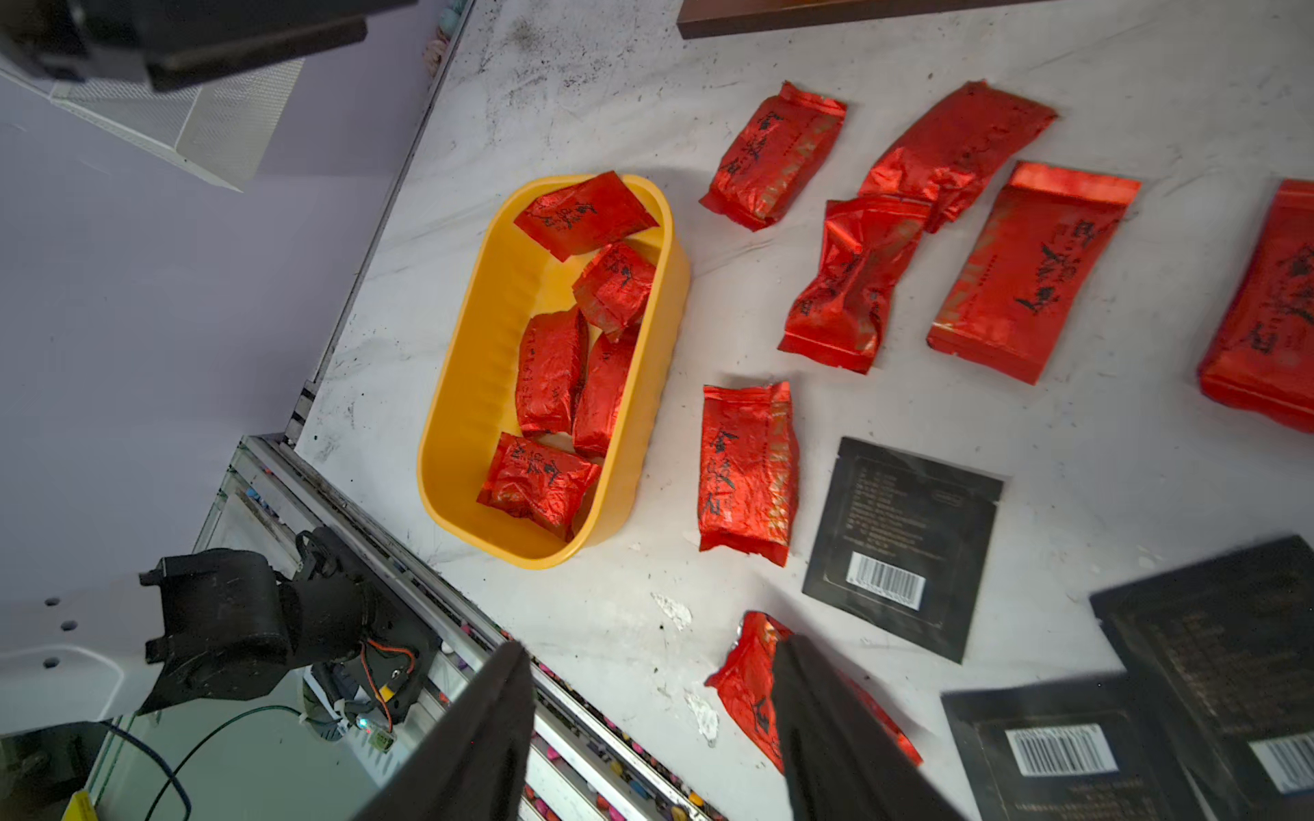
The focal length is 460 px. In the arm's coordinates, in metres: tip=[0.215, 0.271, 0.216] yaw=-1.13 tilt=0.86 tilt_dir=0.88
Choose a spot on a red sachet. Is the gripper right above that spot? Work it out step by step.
Red sachet: at (746, 681)
Spot straight below the gripper: (803, 591)
Error right in the picture ≈ -0.031 m
Error up in the picture ≈ -0.043 m
Picture right, in the arm's axes = (cos(yaw), sin(yaw)) = (cos(-1.13), sin(-1.13)) = (0.427, -0.904)
Picture up, in the arm's axes = (-sin(yaw), cos(yaw)) = (0.904, 0.427)
Move = error right · picture right + error up · picture up = -0.031 · (0.427, -0.904) + (-0.043) · (0.904, 0.427) = (-0.052, 0.010) m
New position = tip + move = (0.215, 0.271) + (-0.052, 0.010) = (0.163, 0.281) m
Distance to move = √((-0.052)² + 0.010²) = 0.053 m
Lined up (within 0.02 m)? 0.053 ≥ 0.02, so no
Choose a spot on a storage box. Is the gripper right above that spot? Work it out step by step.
Storage box: at (482, 341)
Spot straight below the gripper: (803, 591)
Error right in the picture ≈ -0.220 m
Error up in the picture ≈ 0.168 m
Picture right, in the arm's axes = (cos(yaw), sin(yaw)) = (cos(-1.13), sin(-1.13)) = (0.427, -0.904)
Picture up, in the arm's axes = (-sin(yaw), cos(yaw)) = (0.904, 0.427)
Move = error right · picture right + error up · picture up = -0.220 · (0.427, -0.904) + 0.168 · (0.904, 0.427) = (0.058, 0.271) m
New position = tip + move = (0.215, 0.271) + (0.058, 0.271) = (0.273, 0.542) m
Distance to move = √(0.058² + 0.271²) = 0.277 m
Lined up (within 0.02 m)? 0.277 ≥ 0.02, so no
